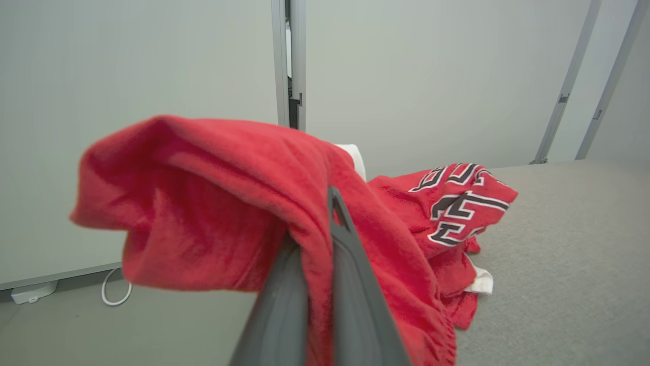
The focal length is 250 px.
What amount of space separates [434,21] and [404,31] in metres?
0.098

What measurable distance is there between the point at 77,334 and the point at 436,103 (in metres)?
1.163

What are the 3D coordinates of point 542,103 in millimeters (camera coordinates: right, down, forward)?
(854, -299, 930)

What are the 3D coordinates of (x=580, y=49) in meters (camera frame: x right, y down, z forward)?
(0.945, -0.483, 0.848)

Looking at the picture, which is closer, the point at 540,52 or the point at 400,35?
the point at 400,35

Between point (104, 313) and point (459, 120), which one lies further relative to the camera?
point (459, 120)

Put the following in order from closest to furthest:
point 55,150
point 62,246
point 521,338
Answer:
point 521,338
point 55,150
point 62,246

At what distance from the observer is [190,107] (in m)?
0.575

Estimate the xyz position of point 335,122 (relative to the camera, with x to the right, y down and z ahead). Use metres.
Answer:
(0.037, -0.168, 0.712)

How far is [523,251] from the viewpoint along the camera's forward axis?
0.298 metres

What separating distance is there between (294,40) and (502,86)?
0.727m

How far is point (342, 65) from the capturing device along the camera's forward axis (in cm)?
64.7

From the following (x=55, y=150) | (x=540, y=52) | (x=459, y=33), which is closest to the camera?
(x=55, y=150)

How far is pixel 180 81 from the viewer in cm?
54.6

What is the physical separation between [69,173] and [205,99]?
0.352 metres

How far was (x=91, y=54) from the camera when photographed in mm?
473

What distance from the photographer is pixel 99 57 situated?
0.480m

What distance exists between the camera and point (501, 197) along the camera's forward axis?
0.674 ft

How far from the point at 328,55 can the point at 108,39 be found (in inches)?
18.44

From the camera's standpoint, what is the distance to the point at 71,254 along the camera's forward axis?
61.7 cm

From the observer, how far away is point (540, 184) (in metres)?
0.464

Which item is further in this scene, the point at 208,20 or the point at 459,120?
the point at 459,120

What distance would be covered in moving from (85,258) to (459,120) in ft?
3.914
